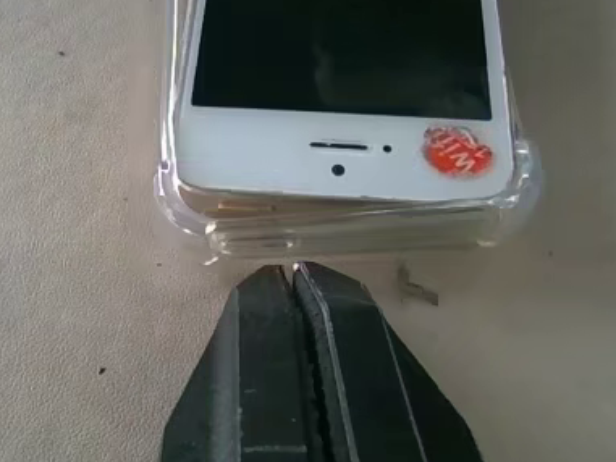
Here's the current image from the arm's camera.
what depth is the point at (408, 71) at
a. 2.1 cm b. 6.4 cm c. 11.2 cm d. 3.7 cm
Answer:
c
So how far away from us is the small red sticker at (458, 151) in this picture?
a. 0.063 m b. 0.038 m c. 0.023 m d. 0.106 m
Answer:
d
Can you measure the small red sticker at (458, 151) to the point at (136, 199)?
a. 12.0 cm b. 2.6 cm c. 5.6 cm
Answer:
c
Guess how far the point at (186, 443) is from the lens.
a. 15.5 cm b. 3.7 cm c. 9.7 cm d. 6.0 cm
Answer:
d
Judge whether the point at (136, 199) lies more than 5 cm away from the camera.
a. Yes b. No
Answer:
a
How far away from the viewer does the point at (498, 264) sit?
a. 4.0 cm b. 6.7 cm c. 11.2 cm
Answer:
c
